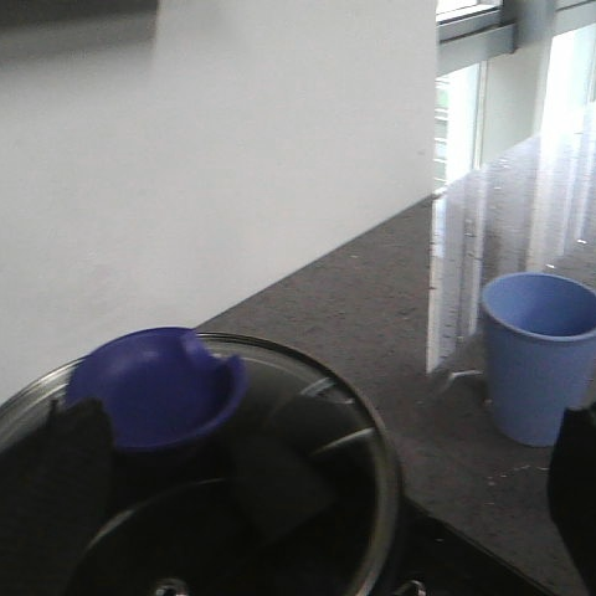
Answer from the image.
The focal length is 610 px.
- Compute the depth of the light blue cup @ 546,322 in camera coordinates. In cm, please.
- Somewhere near 44.3 cm.
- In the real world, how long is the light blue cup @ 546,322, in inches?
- close to 4.7 in
